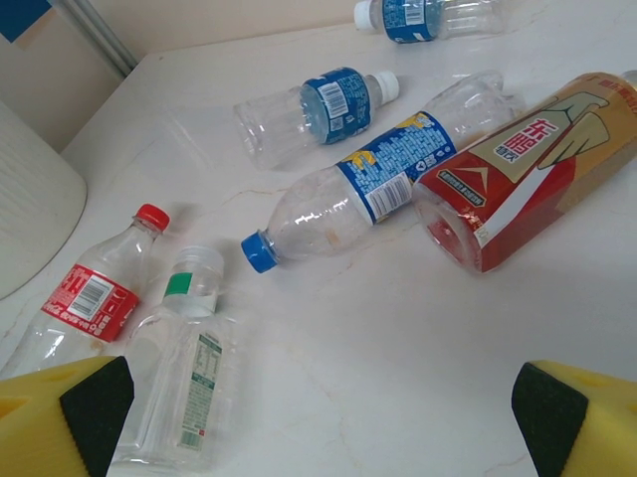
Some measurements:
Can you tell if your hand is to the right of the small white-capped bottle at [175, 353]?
yes

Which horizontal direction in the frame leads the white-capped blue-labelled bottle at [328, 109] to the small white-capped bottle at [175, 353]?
left

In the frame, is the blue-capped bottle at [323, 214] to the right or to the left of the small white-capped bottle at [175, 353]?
right

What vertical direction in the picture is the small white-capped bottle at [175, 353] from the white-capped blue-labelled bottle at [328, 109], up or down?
down

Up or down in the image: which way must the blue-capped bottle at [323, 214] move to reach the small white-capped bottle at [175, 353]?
down

